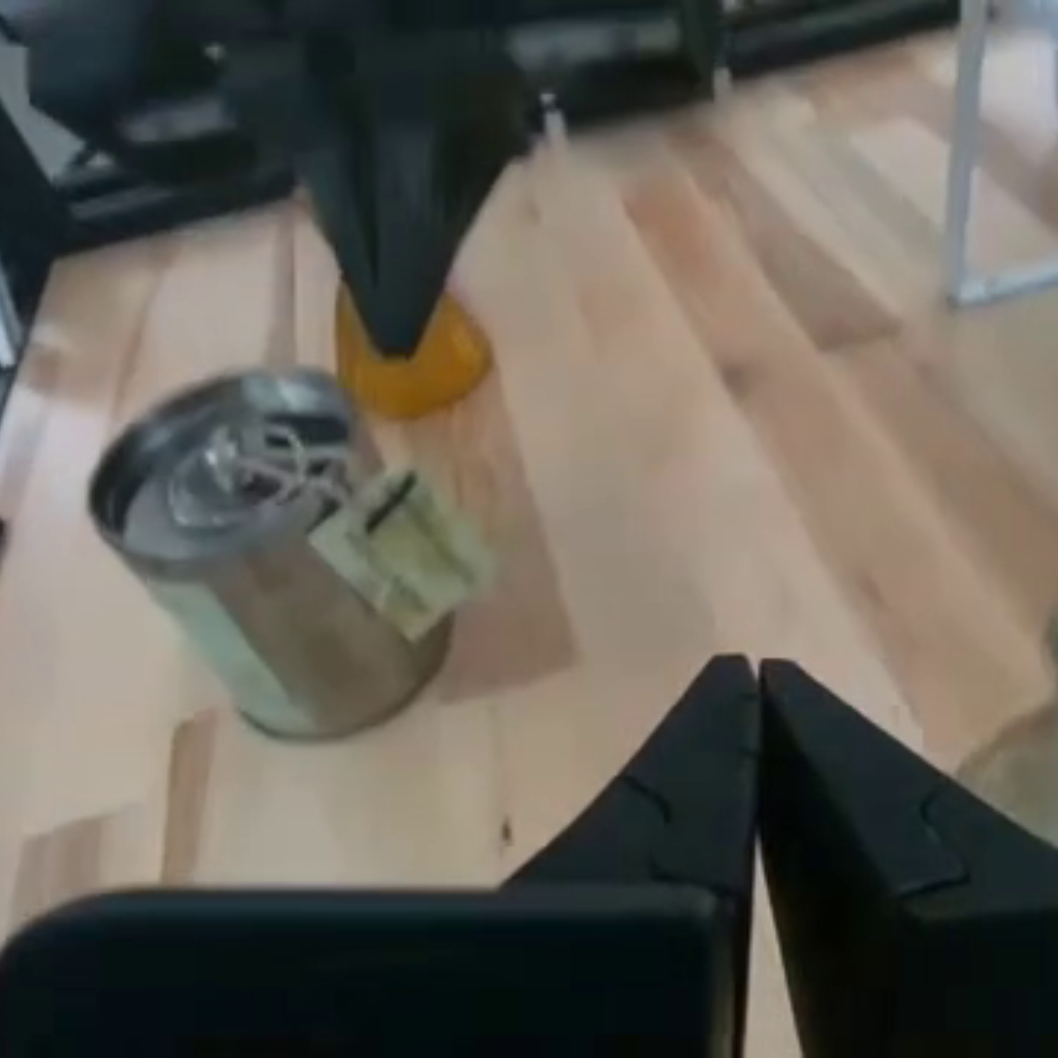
- breadth of the silver lid near (224, 471): 71 millimeters.
